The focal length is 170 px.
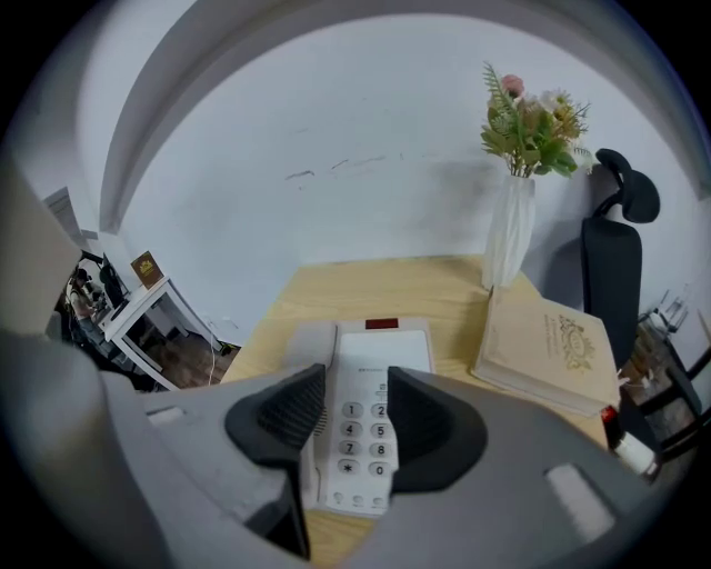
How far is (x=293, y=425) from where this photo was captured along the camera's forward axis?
0.237 feet

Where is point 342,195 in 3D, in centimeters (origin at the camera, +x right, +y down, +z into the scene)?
(-3.3, -21.4, 37.5)

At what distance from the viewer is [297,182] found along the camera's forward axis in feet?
1.215

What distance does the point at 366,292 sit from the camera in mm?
362

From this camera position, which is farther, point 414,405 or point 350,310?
point 350,310

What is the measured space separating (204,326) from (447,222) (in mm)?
1671

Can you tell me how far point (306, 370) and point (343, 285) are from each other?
0.302 m

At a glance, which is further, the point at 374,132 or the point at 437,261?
the point at 437,261

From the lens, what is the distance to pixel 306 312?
34.5 centimetres

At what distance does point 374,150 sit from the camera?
303mm

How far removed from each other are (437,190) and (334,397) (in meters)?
0.426

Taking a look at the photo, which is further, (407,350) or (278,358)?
(278,358)

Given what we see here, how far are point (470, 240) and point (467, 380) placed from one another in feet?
1.135

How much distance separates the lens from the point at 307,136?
0.299 metres

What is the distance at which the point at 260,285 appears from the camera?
2.061 feet

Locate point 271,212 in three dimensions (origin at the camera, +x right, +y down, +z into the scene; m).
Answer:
(-0.245, -0.205, 0.431)

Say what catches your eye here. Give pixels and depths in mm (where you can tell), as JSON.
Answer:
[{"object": "book", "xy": [544, 346]}, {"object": "handset", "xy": [308, 355], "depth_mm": 191}, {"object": "wooden table", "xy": [367, 283], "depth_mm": 384}]

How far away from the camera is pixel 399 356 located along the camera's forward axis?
0.556 ft
